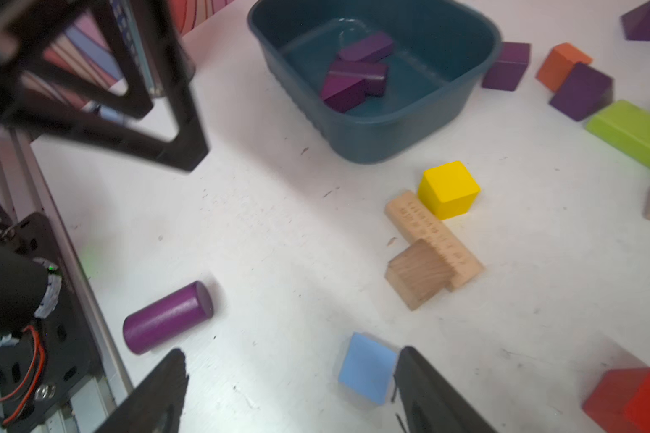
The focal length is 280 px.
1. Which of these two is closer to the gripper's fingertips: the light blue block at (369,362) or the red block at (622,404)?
light blue block
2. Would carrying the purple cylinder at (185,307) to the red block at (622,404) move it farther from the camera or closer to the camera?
closer
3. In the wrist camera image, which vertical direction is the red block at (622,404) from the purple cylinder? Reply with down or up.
down
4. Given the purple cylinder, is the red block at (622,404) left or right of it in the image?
right
